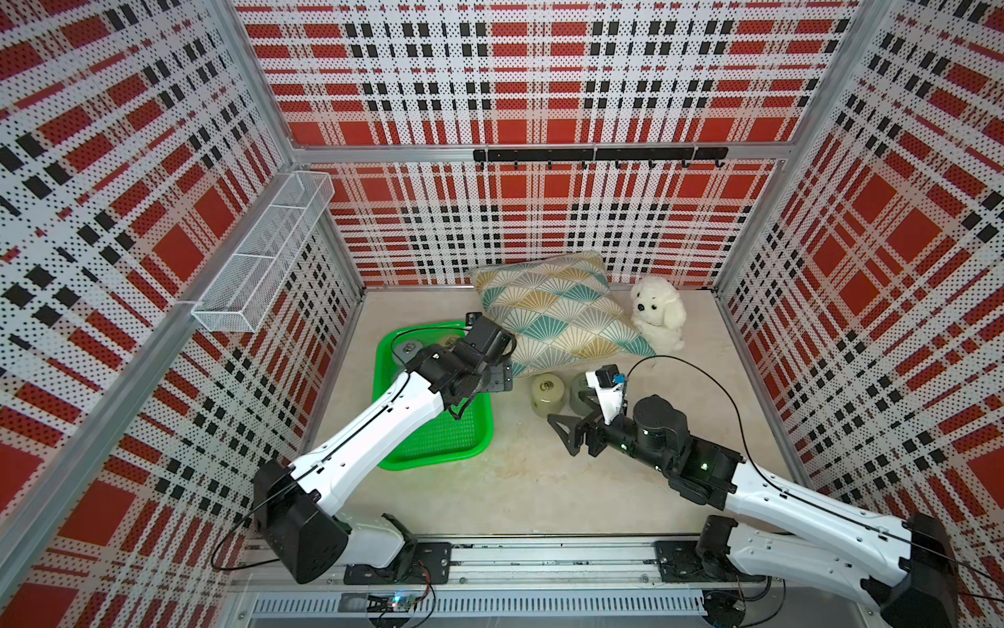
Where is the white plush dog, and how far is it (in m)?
(658, 311), 0.938 m
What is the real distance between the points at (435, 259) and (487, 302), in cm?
29.9
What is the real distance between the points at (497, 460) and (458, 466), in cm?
9.1
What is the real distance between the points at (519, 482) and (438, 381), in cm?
46.2
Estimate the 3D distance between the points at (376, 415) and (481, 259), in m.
0.83
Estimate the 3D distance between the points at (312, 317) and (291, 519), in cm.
76.7
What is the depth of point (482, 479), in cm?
85.4
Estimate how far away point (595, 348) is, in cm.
94.6
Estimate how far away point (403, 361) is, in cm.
52.6
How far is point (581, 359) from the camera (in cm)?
95.1
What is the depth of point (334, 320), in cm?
114.7
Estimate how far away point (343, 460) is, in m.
0.43
